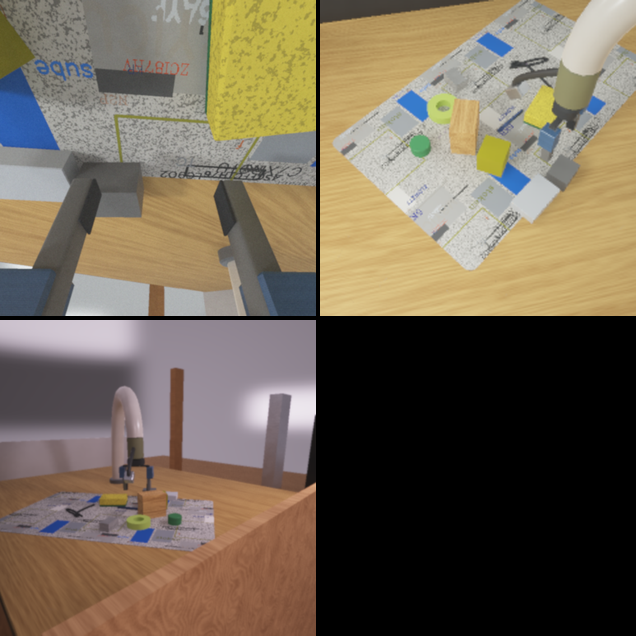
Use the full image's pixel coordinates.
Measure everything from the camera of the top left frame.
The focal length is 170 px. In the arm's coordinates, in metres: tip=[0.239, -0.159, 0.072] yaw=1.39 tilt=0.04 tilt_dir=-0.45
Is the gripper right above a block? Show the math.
Block: pixel (116, 187)
Where the gripper would land: (158, 149)
Error right in the image ≈ -0.032 m
Error up in the image ≈ -0.017 m
Image right, in the arm's axes = (cos(yaw), sin(yaw)) = (cos(1.39), sin(1.39)) = (0.180, 0.984)
Image up, in the arm's axes = (-sin(yaw), cos(yaw)) = (-0.984, 0.180)
Move = error right * image right + error up * image up = -0.032 * (0.180, 0.984) + (-0.017) * (-0.984, 0.180) = (0.011, -0.035) m
New position = tip + move = (0.239, -0.159) + (0.011, -0.035) = (0.250, -0.194) m
Length of the move = sqrt(0.011^2 + (-0.035)^2) = 0.037 m
Lined up (within 0.02 m)? 0.037 >= 0.02, so no
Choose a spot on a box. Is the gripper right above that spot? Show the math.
Box: pixel (36, 174)
Where the gripper would land: (158, 149)
Error right in the image ≈ -0.097 m
Error up in the image ≈ -0.010 m
Image right, in the arm's axes = (cos(yaw), sin(yaw)) = (cos(1.39), sin(1.39)) = (0.180, 0.984)
Image up, in the arm's axes = (-sin(yaw), cos(yaw)) = (-0.984, 0.180)
Move = error right * image right + error up * image up = -0.097 * (0.180, 0.984) + (-0.010) * (-0.984, 0.180) = (-0.008, -0.097) m
New position = tip + move = (0.239, -0.159) + (-0.008, -0.097) = (0.231, -0.256) m
Length of the move = sqrt((-0.008)^2 + (-0.097)^2) = 0.097 m
Lined up (within 0.02 m)? 0.097 >= 0.02, so no
